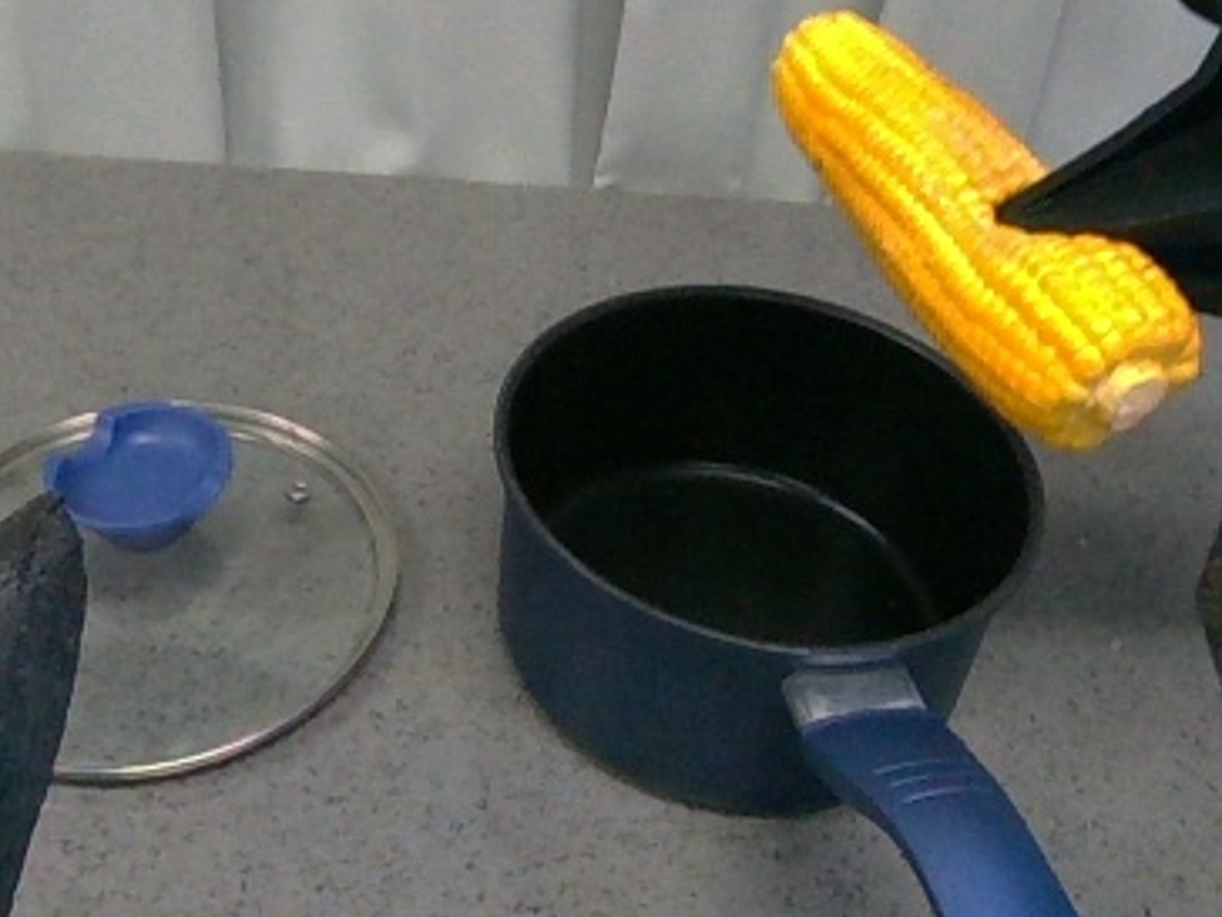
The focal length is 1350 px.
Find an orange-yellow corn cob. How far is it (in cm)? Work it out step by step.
Pixel: (1065, 327)
Edges: (904, 293), (1035, 163)
Size in the image = √((1035 - 904)² + (293 - 163)²) = 185 px
True size ≈ 4.4 cm
Depth = focal length × true size / size in the image = 1350 × 4.4 / 185 = 32.1 cm
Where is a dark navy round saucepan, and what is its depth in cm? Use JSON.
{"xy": [773, 522], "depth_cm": 50.1}
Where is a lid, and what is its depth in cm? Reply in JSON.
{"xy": [223, 633], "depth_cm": 44.9}
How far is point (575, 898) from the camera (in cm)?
37.7
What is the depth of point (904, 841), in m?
0.297
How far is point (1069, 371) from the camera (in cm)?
29.2
